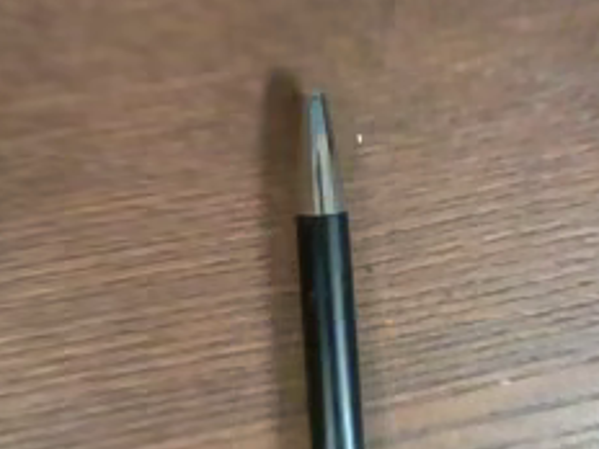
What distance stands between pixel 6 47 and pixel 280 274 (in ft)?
0.20

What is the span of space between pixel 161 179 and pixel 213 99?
1.6 cm

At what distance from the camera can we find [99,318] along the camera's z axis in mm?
146

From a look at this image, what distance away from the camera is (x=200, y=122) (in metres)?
0.14

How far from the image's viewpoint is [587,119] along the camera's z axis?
153 millimetres

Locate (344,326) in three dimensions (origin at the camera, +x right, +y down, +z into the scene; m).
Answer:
(0.008, 0.018, 0.146)

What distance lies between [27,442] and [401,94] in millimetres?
91

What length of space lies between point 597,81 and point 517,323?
4.5 centimetres

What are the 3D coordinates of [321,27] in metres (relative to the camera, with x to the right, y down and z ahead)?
(0.003, -0.033, 0.145)

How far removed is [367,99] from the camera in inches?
5.81

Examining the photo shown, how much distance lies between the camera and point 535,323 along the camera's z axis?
6.17 inches

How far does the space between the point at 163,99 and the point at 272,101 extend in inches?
0.73

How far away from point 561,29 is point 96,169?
0.273ft

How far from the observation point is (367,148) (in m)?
0.15

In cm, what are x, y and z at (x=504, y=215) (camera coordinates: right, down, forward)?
(3.6, -0.1, 15.3)

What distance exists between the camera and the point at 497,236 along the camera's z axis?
15.4cm

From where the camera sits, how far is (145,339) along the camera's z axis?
147 millimetres

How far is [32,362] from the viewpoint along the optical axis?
14.5cm
